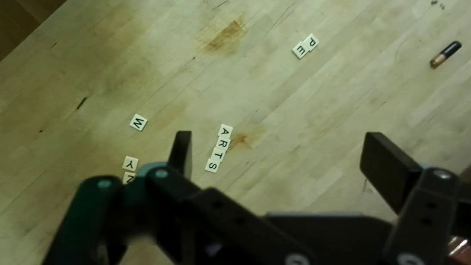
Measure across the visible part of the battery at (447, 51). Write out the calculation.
Actual span ≈ 5.6 cm
Opposite edges: (430, 66), (459, 42)
Apparent span = sqrt((459 - 430)^2 + (66 - 42)^2) = 38 px
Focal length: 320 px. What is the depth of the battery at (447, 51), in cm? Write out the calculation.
Depth = focal length * actual span / apparent span = 320 * 5.6 / 38 = 47.2 cm
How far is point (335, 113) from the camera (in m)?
0.49
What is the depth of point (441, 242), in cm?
7.5
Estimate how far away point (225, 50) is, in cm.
44.9
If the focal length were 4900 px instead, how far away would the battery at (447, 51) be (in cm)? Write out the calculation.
Depth = focal length * actual span / apparent span = 4900 * 5.6 / 38 = 722.1 cm
